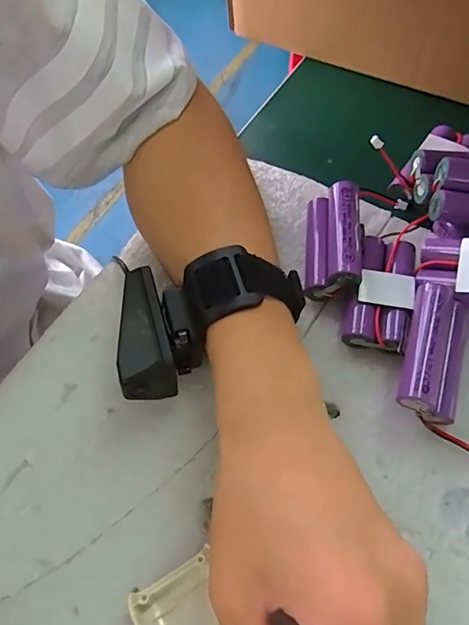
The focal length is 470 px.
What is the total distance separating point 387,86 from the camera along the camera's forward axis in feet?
1.266

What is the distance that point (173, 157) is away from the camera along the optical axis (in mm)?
268

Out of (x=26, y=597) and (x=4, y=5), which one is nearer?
(x=4, y=5)

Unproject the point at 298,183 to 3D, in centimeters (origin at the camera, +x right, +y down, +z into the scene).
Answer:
(4.5, -8.9, 32.3)

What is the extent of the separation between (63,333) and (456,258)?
0.758 feet

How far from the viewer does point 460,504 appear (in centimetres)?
22.4

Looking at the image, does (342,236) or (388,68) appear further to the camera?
(388,68)

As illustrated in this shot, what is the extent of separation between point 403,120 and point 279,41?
0.128m

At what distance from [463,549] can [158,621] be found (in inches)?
5.55

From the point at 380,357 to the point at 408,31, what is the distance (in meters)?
0.221

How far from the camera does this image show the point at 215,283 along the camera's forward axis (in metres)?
0.224

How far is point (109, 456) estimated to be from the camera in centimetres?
24.5

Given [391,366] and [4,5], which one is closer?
[4,5]

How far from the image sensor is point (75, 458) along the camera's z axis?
0.245m

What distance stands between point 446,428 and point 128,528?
0.167 meters

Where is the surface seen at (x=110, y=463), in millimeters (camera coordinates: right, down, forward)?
(-65, 79, 243)

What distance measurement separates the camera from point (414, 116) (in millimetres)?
398

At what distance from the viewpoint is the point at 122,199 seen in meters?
1.300

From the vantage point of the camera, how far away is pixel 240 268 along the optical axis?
0.225 metres

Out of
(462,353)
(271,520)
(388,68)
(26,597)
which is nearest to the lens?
(271,520)

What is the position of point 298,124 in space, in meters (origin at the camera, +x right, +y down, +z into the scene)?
(0.066, -0.195, 0.483)

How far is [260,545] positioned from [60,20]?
229mm

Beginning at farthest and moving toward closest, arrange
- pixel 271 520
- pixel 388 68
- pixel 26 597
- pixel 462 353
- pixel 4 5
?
pixel 388 68 > pixel 462 353 > pixel 26 597 > pixel 4 5 > pixel 271 520
